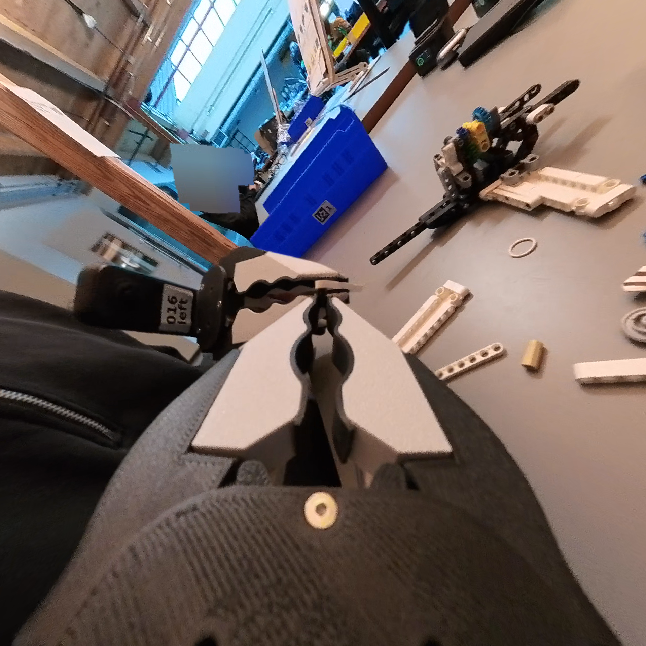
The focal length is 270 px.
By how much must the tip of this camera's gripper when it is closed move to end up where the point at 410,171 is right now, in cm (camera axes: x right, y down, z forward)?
(13.0, -20.9, 24.8)

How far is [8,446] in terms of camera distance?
0.504 ft

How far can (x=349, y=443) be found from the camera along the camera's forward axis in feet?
0.240

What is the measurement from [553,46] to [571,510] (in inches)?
17.74

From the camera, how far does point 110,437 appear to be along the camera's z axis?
0.195 metres

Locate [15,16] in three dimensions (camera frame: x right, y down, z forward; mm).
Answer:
(-3157, -3147, 2787)

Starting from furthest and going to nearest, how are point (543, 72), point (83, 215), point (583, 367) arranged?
point (83, 215), point (543, 72), point (583, 367)

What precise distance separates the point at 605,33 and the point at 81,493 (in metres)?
0.554

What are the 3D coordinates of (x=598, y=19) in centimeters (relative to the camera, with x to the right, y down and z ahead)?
(27.1, -29.8, 26.6)

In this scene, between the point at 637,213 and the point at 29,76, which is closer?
the point at 637,213

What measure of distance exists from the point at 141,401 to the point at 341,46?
16.527 feet

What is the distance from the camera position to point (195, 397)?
77mm

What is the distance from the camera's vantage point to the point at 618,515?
0.107 meters

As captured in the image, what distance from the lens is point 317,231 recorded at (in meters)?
0.540

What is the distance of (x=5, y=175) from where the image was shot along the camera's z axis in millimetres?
3498

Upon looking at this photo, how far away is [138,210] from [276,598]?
2.055 metres

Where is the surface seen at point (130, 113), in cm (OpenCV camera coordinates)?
(-322.1, -350.8, 454.0)

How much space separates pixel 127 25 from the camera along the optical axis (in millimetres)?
4006

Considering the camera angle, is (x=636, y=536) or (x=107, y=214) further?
(x=107, y=214)

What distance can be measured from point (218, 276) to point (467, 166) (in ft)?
0.781

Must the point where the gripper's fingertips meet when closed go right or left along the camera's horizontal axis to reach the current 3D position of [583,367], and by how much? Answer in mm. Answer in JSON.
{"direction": "right", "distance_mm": 128}

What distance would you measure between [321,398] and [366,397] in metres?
0.217

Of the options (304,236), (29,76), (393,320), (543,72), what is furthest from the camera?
(29,76)

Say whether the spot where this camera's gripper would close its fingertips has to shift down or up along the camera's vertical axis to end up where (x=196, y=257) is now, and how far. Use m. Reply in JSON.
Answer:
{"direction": "up", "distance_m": 1.186}

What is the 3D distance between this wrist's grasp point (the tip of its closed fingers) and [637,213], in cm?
18.8

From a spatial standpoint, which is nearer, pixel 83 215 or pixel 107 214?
pixel 83 215

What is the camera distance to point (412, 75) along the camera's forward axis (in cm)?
65.4
